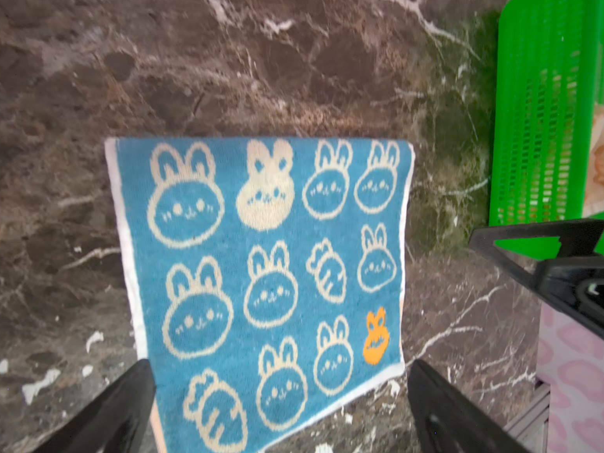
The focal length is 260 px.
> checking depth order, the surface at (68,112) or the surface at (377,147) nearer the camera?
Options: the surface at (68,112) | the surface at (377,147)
the surface at (68,112)
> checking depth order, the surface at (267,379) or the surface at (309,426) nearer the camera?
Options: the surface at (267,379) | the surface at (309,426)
the surface at (267,379)
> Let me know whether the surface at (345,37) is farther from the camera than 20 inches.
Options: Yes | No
No
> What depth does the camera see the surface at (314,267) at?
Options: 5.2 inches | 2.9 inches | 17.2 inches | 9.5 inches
9.5 inches
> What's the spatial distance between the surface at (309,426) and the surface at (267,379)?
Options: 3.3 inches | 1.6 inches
3.3 inches
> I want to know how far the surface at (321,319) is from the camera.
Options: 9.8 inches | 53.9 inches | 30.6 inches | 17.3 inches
9.8 inches
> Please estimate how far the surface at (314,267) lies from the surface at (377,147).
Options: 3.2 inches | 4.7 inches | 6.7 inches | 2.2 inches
4.7 inches
